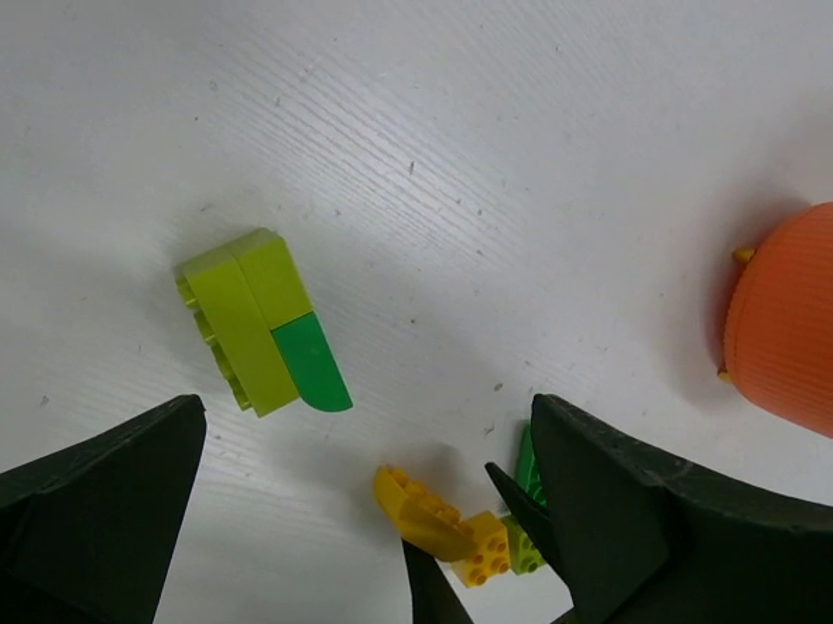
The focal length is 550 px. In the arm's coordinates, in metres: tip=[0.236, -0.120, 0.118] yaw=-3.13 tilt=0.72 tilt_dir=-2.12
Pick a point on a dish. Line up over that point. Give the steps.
Dish: pixel (782, 332)
Going straight down, the gripper lands at: (287, 335)
Gap right in the image ≈ 0.299 m
Gap up in the image ≈ -0.032 m
Image right, in the arm's axes = (cos(yaw), sin(yaw)) = (cos(-3.13), sin(-3.13)) = (-1.000, -0.012)
Image up, in the arm's axes = (-sin(yaw), cos(yaw)) = (0.012, -1.000)
Move = gap right · image right + gap up · image up = 0.299 · (-1.000, -0.012) + (-0.032) · (0.012, -1.000) = (-0.299, 0.028) m
Target = tip + move = (0.236, -0.120) + (-0.299, 0.028) = (-0.063, -0.092) m
Distance to move = √((-0.299)² + 0.028²) = 0.300 m
Lined up before moving (within 0.02 m)? 0.300 ≥ 0.02, so no
